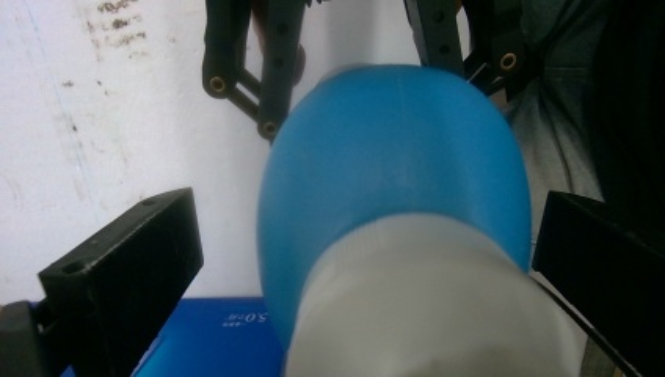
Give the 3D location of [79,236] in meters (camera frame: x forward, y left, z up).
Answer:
(0.284, 0.214, -0.040)

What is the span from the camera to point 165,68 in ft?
0.794

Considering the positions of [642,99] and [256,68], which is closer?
[256,68]

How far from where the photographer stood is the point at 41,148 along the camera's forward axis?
0.860ft

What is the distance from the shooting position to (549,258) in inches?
3.45

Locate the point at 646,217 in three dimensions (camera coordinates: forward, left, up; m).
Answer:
(0.334, -0.310, -0.028)

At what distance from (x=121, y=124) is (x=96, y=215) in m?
0.082

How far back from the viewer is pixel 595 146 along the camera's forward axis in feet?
1.135

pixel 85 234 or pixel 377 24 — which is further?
pixel 85 234

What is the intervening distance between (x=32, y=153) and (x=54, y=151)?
0.018 m

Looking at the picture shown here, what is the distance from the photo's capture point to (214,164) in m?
0.262

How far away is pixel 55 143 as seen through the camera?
0.855 feet

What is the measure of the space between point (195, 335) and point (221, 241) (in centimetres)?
7.3

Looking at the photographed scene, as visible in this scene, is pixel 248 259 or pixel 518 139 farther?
pixel 518 139

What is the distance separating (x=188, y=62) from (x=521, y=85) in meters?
0.391

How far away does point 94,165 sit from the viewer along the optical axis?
0.870 feet

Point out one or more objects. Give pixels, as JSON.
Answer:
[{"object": "cap", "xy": [424, 307]}]

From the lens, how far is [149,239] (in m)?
0.073
